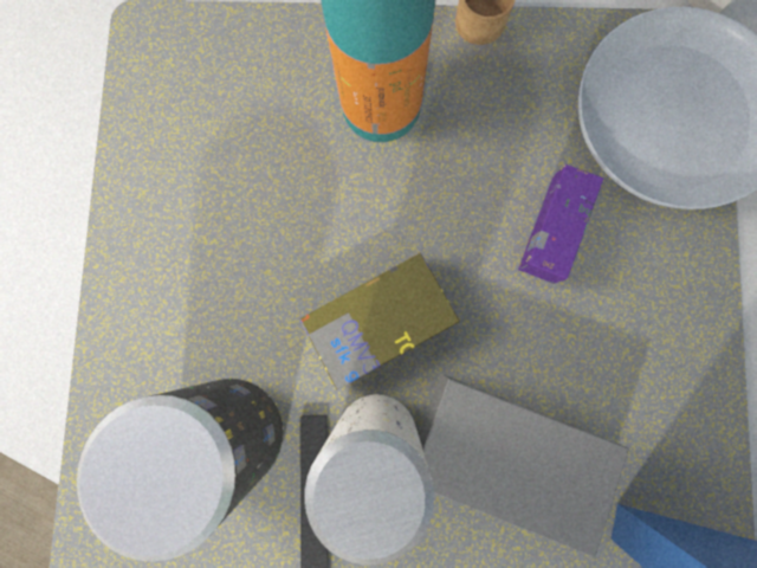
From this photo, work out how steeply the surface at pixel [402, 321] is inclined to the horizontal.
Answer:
0°
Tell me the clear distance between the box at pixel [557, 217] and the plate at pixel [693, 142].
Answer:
0.010 m
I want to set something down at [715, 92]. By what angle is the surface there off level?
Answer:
0°
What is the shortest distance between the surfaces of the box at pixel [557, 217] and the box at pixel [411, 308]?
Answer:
0.057 m
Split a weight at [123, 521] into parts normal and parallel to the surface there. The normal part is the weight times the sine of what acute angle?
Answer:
90°
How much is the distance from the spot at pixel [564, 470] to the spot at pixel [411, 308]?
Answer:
0.131 m
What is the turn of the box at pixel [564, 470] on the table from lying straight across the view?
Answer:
21°
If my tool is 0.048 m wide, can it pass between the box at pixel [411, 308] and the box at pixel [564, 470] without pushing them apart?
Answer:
no
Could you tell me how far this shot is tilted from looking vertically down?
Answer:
7°
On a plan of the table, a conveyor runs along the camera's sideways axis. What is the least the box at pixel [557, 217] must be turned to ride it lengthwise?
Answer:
68°
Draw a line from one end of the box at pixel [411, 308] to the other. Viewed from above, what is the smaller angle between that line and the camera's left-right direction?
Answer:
29°
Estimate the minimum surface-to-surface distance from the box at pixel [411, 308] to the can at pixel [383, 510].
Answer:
0.013 m
